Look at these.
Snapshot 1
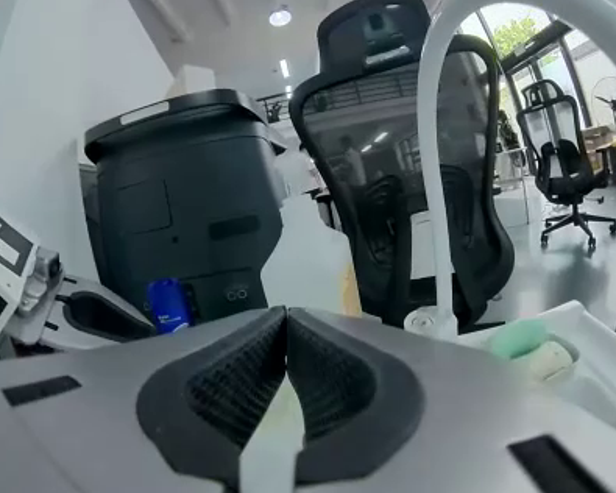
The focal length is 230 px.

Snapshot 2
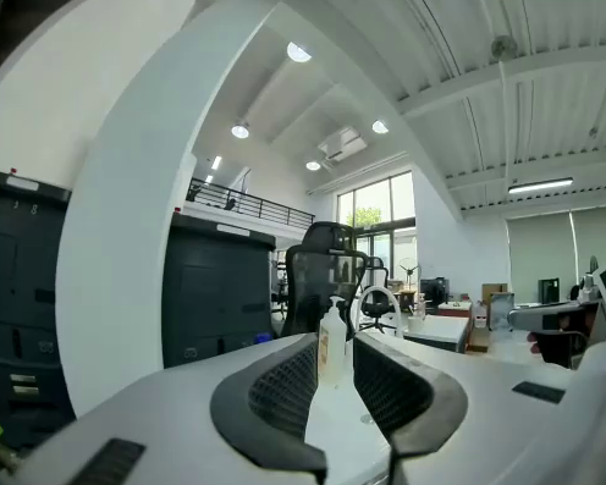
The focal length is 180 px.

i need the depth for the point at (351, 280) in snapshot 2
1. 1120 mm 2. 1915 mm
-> 1
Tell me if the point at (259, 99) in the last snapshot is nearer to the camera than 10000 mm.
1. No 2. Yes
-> 2
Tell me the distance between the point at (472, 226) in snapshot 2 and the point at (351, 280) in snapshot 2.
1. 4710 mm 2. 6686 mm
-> 1
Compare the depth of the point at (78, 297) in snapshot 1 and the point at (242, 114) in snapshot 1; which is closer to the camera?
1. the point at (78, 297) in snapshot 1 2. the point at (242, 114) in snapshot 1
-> 1
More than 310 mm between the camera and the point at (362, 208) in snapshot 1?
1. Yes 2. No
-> 1
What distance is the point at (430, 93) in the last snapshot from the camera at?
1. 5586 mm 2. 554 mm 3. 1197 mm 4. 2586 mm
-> 3
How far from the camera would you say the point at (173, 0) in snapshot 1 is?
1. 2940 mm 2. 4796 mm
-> 1
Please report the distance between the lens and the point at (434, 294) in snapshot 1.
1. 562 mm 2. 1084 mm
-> 1
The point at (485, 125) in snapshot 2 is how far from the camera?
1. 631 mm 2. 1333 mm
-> 2
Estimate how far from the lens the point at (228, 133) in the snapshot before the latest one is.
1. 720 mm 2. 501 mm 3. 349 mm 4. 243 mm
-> 2
